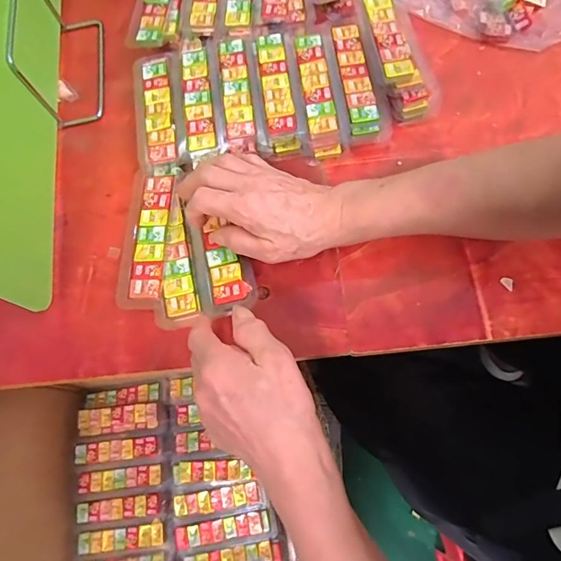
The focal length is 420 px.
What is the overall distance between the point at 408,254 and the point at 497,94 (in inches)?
7.75

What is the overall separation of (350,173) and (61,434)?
521 mm

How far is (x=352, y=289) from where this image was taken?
0.366m

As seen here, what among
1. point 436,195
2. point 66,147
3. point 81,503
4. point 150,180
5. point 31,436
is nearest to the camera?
point 436,195

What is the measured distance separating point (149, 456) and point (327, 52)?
565 mm

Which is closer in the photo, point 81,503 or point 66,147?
point 66,147

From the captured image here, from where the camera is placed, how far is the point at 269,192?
334 mm

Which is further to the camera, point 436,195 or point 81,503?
point 81,503

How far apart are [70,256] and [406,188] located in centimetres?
31.4

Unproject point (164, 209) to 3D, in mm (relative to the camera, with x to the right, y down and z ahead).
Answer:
(-106, -65, 383)

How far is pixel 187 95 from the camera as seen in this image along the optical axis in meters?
0.410

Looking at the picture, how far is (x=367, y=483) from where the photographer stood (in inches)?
35.70

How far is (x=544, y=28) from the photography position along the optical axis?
433 millimetres

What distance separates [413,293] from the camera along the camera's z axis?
0.360 m

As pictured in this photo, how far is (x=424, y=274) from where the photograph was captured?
36.3cm

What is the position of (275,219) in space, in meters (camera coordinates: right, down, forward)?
(-0.004, -0.048, 0.329)

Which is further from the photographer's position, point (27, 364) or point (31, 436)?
point (31, 436)

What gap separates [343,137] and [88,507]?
600mm

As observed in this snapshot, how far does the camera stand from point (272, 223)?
328mm

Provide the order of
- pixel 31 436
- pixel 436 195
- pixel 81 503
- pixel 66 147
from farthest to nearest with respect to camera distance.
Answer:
pixel 81 503, pixel 31 436, pixel 66 147, pixel 436 195

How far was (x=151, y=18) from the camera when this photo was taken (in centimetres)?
44.2

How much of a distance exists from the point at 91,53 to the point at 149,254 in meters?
0.294

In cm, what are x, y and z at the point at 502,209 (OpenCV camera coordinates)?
(15.8, -5.0, 29.8)
